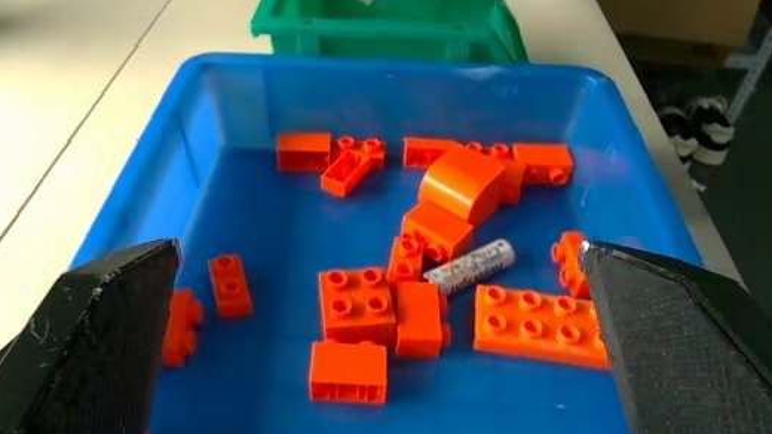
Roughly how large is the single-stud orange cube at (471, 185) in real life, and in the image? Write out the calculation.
True span ≈ 3.8 cm
Endpoints: (430, 166), (499, 198)
Apparent span = √((499 - 430)² + (198 - 166)²) = 76 px
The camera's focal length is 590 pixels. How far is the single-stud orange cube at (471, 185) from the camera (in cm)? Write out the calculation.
Distance = focal length · true span / apparent span = 590 · 3.8 / 76 = 29.5 cm
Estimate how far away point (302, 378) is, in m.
0.240
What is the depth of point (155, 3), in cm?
53.7
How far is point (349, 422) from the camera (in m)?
0.226
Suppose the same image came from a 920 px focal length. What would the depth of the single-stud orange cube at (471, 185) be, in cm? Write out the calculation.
Distance = focal length · true span / apparent span = 920 · 3.8 / 76 = 46.0 cm
